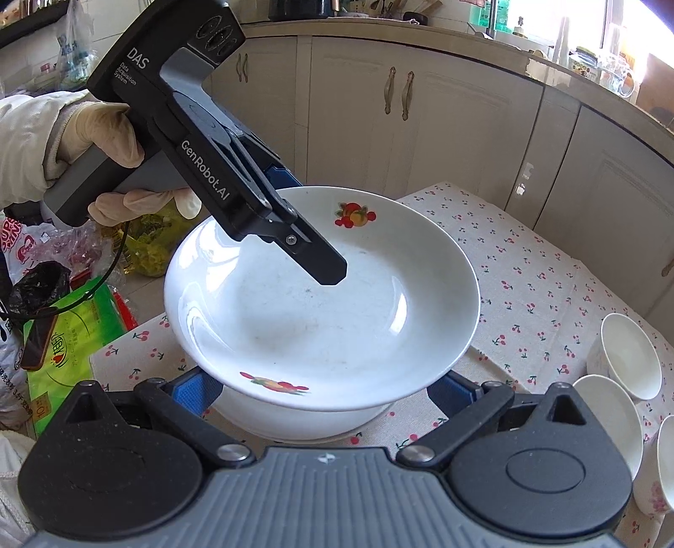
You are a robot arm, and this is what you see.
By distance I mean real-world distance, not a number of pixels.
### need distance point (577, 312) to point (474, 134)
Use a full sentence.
A straight line from point (577, 312) to point (474, 134) would be 507 mm long.

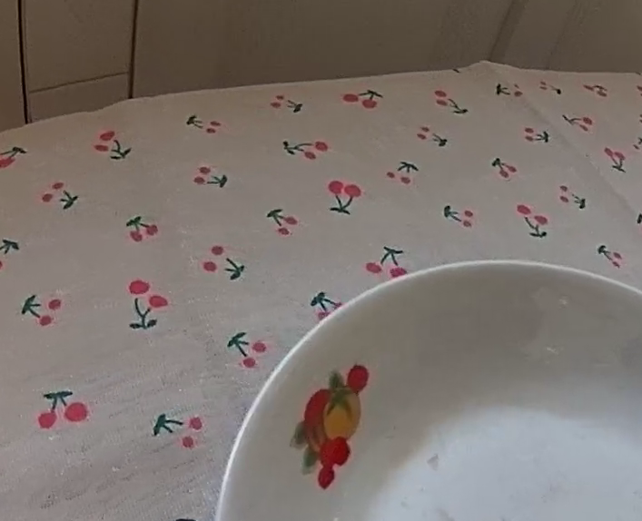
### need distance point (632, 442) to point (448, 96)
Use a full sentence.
A straight line from point (632, 442) to point (448, 96) would be 182 mm long.

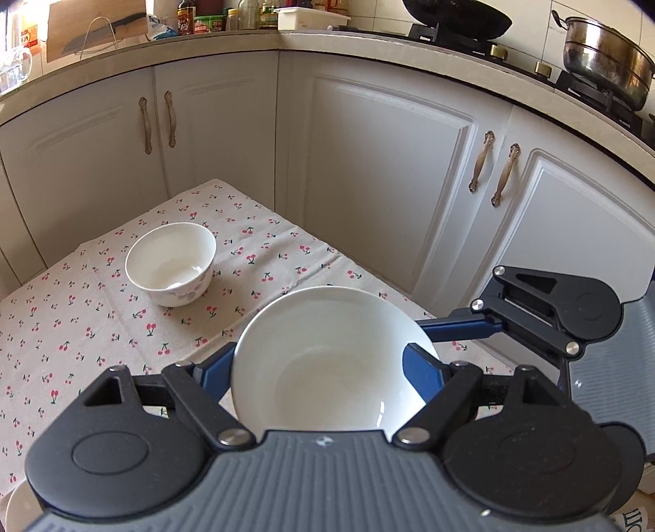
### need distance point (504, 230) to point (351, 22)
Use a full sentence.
A straight line from point (504, 230) to point (351, 22) would be 1032 mm long.

